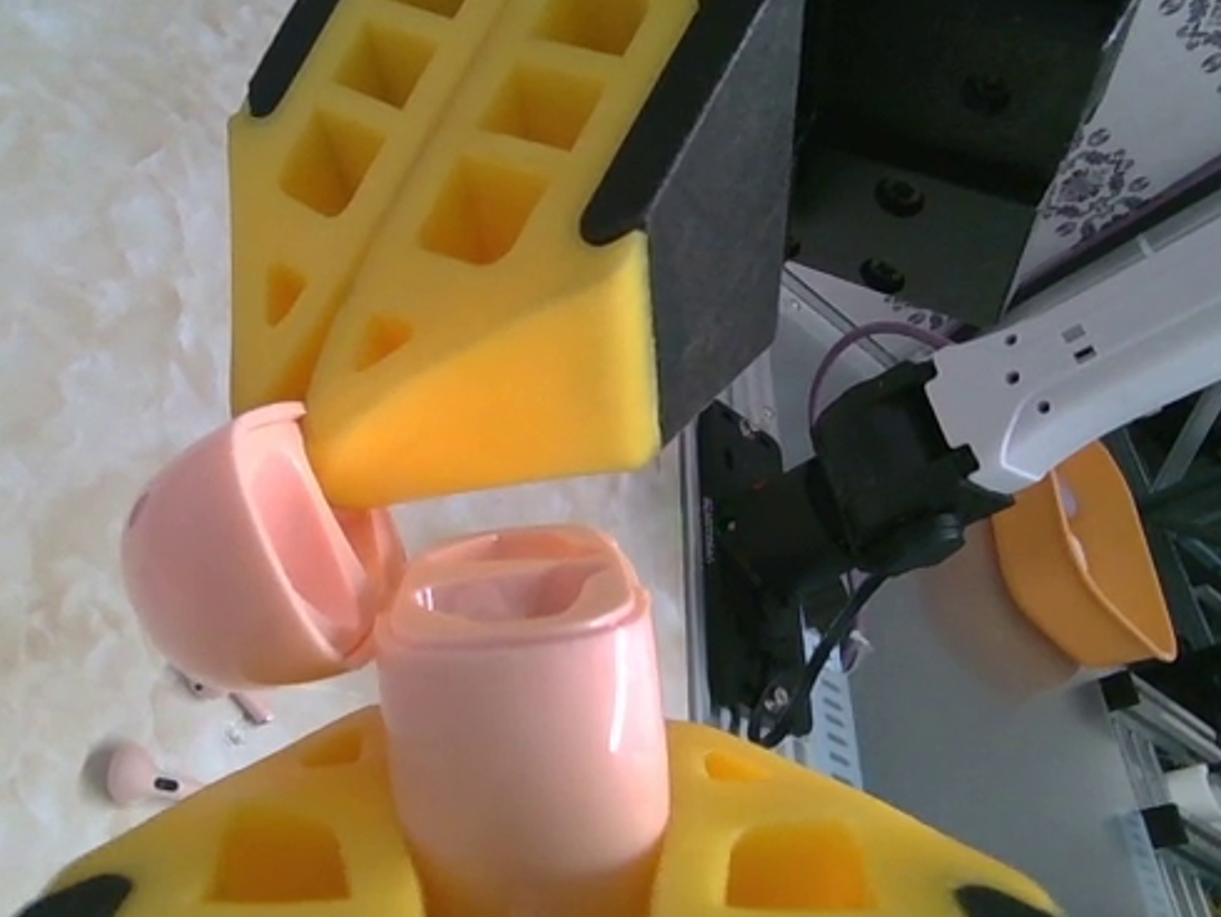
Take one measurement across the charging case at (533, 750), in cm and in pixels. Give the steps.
Actual size ~ 1.9 cm
Opposite edges: (390, 769), (667, 733)
Size in pixels = sqrt((667 - 390)**2 + (769 - 733)**2) = 279 px
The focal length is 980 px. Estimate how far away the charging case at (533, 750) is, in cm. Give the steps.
Distance = focal length * actual size / size in pixels = 980 * 1.9 / 279 = 6.7 cm
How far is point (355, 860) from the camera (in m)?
0.06
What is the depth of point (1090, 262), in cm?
76.6
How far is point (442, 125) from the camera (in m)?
0.10
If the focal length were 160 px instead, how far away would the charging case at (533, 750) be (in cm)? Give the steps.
Distance = focal length * actual size / size in pixels = 160 * 1.9 / 279 = 1.1 cm
